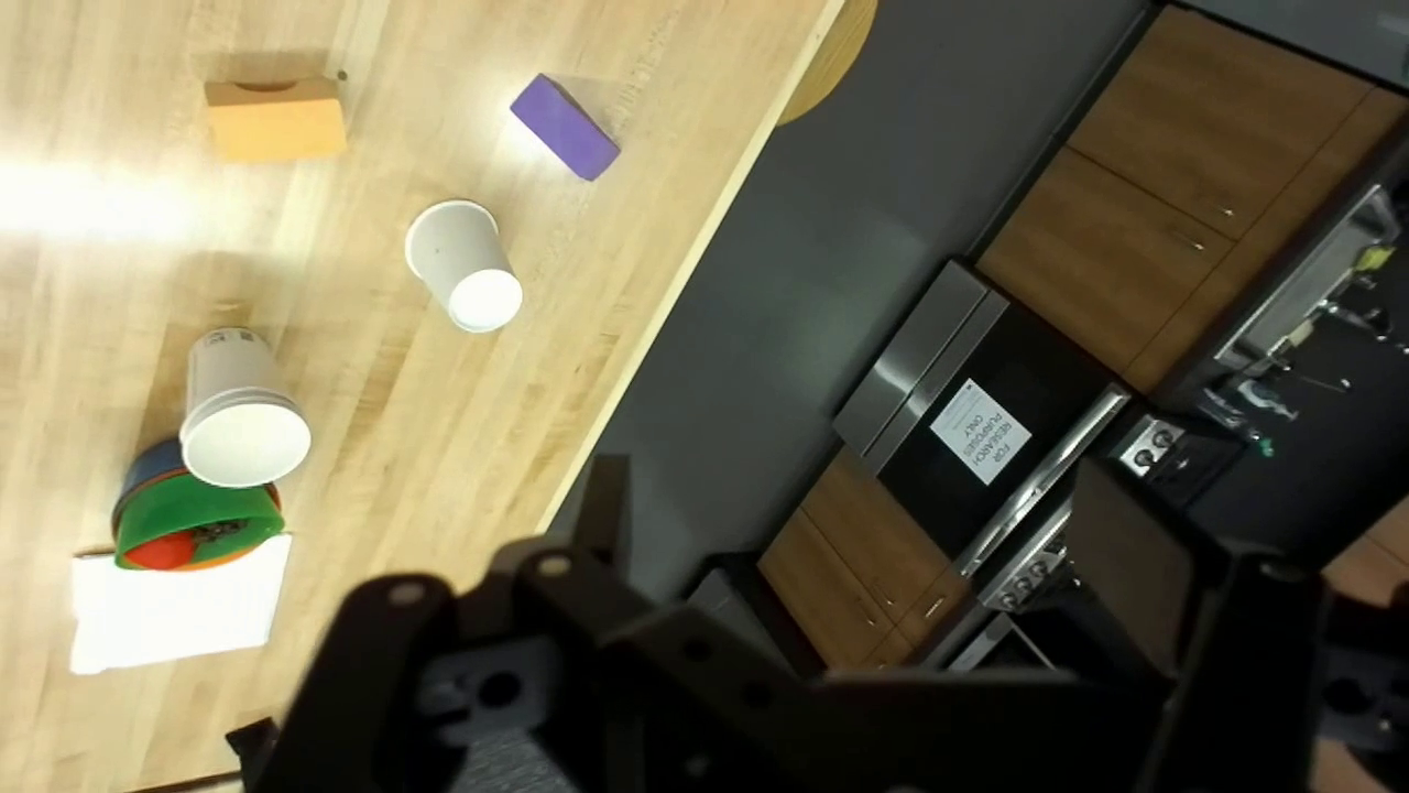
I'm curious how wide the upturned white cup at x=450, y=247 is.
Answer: About 6.5 cm.
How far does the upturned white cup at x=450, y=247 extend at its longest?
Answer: About 11.4 cm.
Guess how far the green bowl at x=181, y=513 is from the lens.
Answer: About 62.9 cm.
